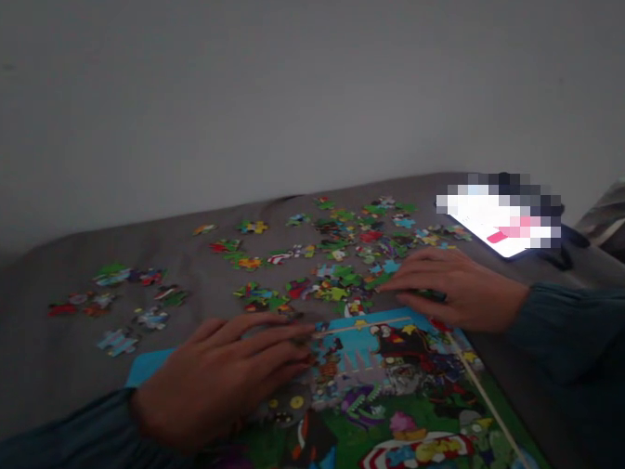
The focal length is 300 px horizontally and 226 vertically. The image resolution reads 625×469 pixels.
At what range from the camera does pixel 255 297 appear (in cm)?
33.0

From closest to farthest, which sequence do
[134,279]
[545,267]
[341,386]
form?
[341,386] → [545,267] → [134,279]

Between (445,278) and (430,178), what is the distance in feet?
1.007

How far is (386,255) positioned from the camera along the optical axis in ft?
1.171

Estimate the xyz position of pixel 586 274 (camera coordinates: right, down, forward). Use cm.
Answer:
(30.6, 5.9, 29.3)

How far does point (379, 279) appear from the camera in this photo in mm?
327

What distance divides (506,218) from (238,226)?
1.357ft

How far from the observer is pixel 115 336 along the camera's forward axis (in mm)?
314

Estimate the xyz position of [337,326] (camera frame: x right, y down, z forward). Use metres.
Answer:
(0.025, 0.121, 0.287)

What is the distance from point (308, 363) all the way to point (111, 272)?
279 mm

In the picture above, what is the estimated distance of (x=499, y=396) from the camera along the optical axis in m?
0.209

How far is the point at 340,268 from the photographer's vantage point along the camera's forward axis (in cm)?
34.8

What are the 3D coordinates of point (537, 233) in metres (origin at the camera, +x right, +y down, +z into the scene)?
(0.288, -0.002, 0.347)

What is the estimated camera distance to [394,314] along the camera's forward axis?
0.290 metres

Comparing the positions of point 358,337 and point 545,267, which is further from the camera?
point 545,267

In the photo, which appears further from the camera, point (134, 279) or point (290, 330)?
point (134, 279)

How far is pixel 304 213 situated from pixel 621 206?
1.467 m

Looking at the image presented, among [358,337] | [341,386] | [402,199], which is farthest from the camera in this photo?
[402,199]

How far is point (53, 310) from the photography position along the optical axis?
35.2 cm

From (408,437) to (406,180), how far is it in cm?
42.7

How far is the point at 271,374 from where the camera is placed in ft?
0.713

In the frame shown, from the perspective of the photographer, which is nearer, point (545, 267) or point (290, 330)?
point (290, 330)

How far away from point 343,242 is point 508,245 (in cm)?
20.7
